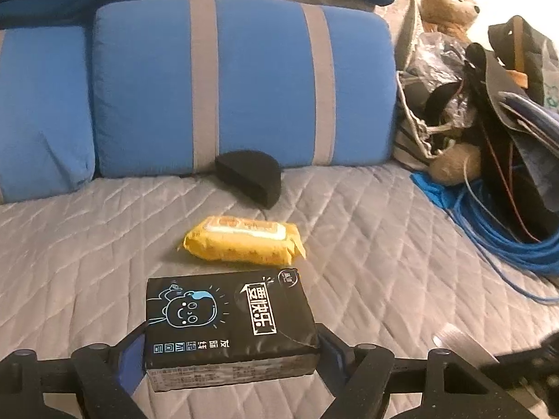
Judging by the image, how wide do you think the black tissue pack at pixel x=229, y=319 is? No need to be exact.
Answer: 3 inches
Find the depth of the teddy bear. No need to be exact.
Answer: 24 inches
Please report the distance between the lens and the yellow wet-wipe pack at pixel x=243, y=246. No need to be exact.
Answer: 15 inches
